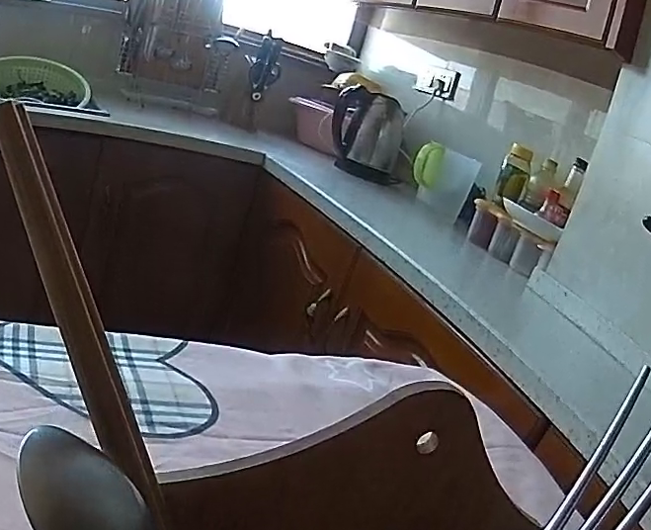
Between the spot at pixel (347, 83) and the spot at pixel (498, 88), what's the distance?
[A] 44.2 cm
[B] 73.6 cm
[A]
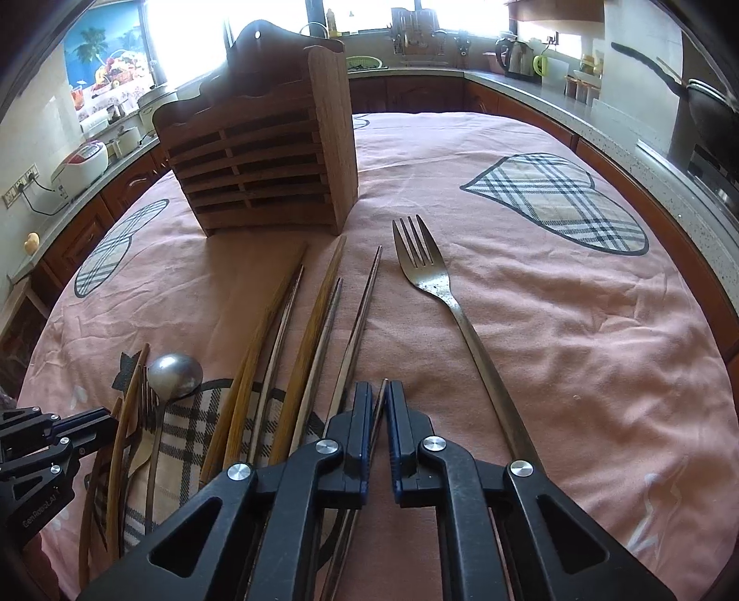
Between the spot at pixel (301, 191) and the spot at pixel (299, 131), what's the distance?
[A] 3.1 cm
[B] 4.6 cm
[B]
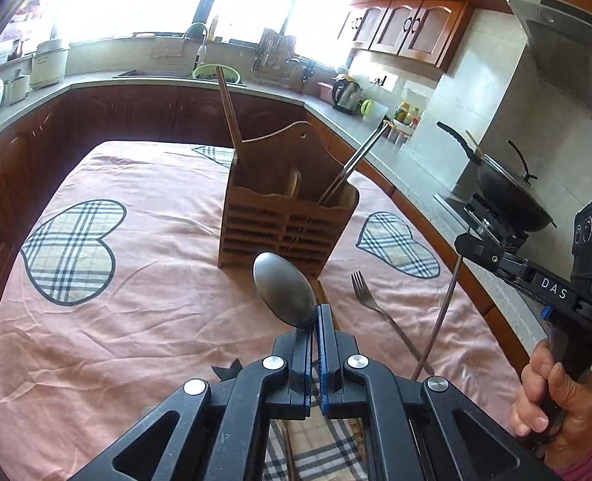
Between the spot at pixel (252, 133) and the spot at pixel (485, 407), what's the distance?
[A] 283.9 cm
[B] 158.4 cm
[B]
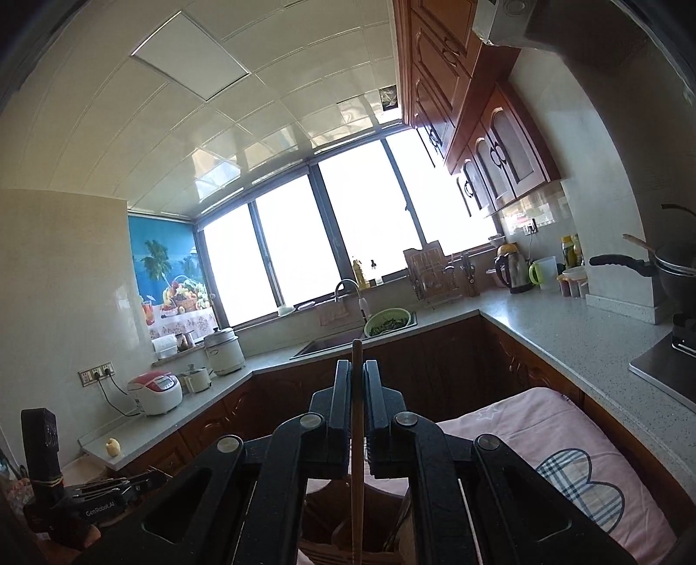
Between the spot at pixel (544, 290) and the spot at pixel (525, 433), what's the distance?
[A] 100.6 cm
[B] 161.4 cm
[A]
